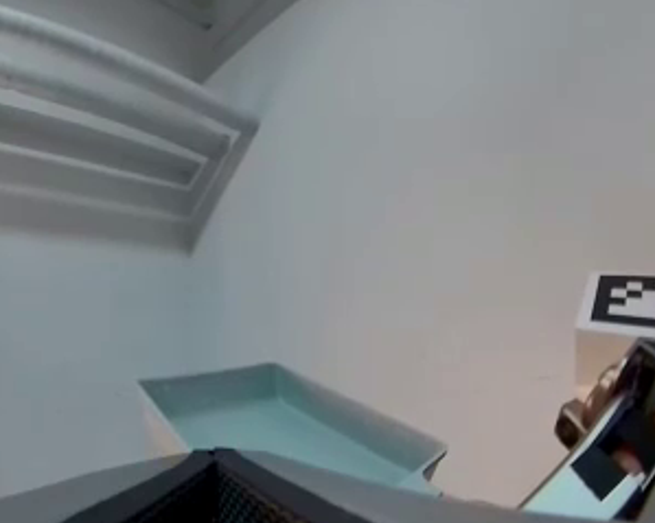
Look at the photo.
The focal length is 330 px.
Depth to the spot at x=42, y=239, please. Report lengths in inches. The depth is 37.4 inches.
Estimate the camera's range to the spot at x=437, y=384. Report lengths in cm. It's 84.8 centimeters away.
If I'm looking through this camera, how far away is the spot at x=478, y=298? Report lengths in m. Approximately 0.831 meters.
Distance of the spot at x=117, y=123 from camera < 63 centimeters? No
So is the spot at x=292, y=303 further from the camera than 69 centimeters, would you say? Yes
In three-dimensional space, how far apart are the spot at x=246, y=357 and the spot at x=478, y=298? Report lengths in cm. About 83.8 centimeters, straight-line.
